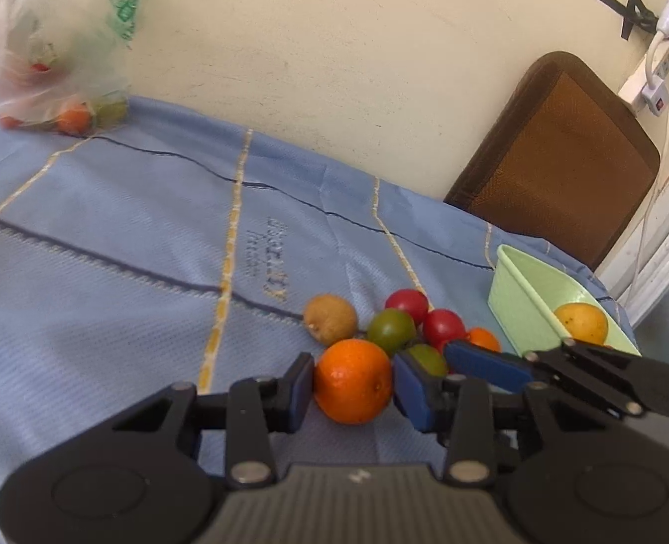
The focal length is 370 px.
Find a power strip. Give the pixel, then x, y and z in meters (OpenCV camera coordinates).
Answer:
(636, 88), at (0.415, -0.259, 0.340)

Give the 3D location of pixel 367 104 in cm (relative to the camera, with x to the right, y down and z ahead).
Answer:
(3.5, -18.8, 38.5)

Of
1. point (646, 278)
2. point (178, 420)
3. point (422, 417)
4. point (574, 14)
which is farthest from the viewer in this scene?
point (646, 278)

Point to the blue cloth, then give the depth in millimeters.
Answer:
(102,256), 171 millimeters

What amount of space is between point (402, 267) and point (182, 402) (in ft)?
0.840

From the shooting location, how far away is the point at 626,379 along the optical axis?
0.435ft

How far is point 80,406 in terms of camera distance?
4.26 inches

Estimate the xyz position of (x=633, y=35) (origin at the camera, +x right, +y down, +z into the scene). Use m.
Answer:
(0.426, -0.350, 0.319)

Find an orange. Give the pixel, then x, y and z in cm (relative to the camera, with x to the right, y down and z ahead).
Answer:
(353,381), at (0.7, 4.3, 14.1)

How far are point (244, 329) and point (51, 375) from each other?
99 mm

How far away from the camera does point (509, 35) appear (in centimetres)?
33.6

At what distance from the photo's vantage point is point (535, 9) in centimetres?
31.2

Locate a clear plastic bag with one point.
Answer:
(47, 62)

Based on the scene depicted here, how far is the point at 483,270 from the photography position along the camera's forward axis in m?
0.415

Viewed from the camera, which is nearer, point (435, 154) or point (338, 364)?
point (338, 364)

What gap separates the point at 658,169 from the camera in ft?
1.471

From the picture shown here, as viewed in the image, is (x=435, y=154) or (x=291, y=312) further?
(x=435, y=154)

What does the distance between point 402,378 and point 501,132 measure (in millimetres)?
379

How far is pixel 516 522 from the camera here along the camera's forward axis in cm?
4.2

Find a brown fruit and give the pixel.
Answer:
(331, 319)

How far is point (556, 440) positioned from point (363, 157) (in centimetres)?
40.4

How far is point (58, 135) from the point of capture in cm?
23.8
